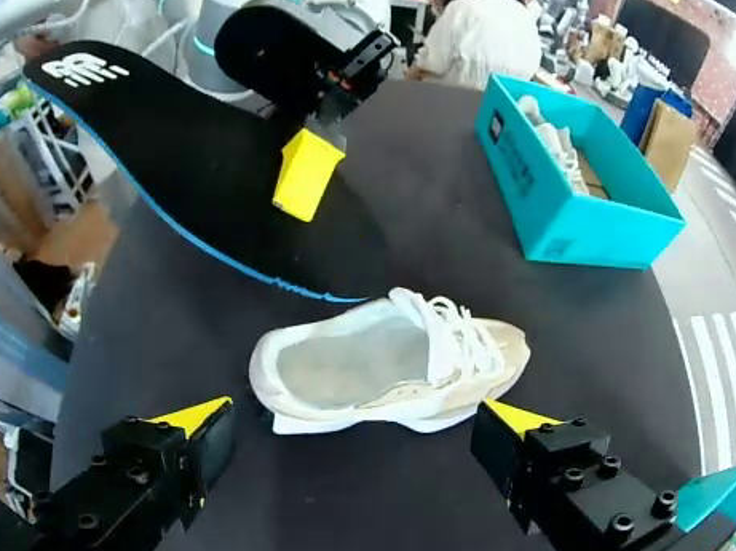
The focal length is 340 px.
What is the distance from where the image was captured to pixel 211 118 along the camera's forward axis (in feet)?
0.46

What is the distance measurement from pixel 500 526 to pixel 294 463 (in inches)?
9.21

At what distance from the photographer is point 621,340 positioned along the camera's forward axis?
1.320ft

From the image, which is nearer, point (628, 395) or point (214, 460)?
point (214, 460)

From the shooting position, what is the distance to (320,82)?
17.6cm

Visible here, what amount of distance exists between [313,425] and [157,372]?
0.20 m

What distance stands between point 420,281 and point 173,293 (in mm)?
326

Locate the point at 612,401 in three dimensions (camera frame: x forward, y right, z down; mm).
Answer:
(349, 339, 170)

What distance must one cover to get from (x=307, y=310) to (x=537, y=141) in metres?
0.40

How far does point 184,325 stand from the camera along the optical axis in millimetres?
367

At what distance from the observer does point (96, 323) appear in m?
0.35

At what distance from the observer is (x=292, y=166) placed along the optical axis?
0.495ft

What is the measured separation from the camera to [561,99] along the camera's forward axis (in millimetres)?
577

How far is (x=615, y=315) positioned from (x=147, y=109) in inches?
23.62

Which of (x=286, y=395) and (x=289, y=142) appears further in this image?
(x=286, y=395)

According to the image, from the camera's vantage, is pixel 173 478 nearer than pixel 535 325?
Yes

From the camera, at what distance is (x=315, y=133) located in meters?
0.15

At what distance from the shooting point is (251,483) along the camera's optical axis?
10.94 inches

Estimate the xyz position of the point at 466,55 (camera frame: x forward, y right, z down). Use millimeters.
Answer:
(907, 333, -730)

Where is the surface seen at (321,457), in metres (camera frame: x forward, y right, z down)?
(0.302, -0.046, 0.184)

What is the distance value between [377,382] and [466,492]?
0.523 ft

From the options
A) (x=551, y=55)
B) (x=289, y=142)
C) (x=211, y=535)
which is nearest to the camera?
(x=289, y=142)

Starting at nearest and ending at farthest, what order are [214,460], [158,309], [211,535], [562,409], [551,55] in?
[214,460] < [211,535] < [562,409] < [158,309] < [551,55]
